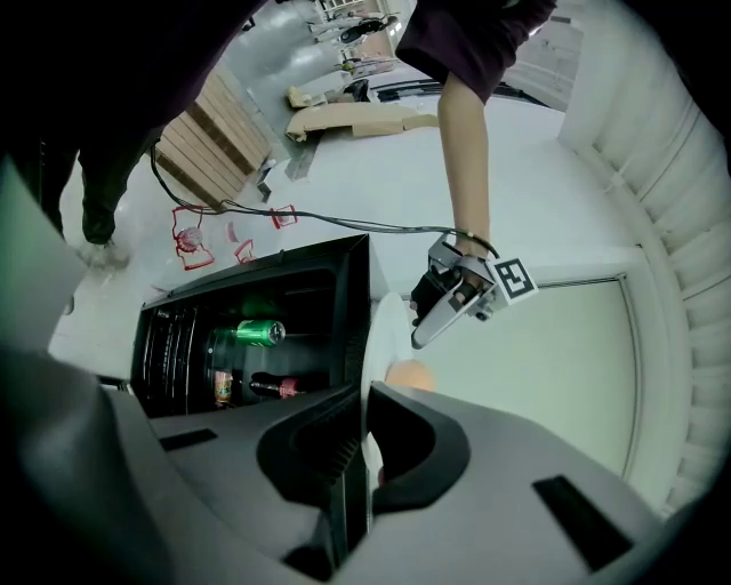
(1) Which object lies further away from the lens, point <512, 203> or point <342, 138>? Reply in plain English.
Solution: Point <342, 138> is the farther one.
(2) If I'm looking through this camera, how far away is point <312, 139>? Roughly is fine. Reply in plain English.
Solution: Roughly 1.50 m.
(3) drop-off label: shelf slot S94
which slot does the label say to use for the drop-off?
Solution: the label says slot S94.
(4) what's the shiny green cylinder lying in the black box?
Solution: it's a drink can lying on its side.
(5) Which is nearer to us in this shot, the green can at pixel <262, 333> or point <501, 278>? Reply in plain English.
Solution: The closer one is point <501, 278>.
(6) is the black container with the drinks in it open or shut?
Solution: it's open, you can see right inside it.
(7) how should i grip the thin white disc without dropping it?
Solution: pinch it firmly by the rim and keep it steady, since it's thin and could slip.
